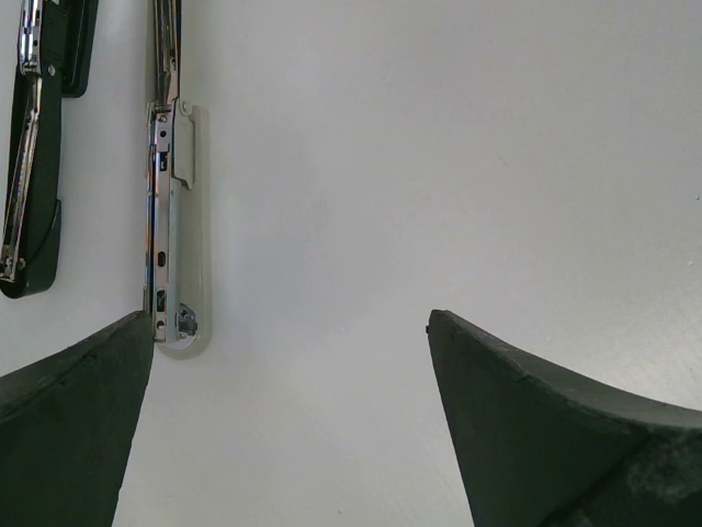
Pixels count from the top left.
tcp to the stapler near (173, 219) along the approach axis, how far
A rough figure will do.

Around 0.11 m

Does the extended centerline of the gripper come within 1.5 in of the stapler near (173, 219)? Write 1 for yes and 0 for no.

0

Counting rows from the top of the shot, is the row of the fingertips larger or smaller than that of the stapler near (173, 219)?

Larger

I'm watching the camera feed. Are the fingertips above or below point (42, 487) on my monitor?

Above

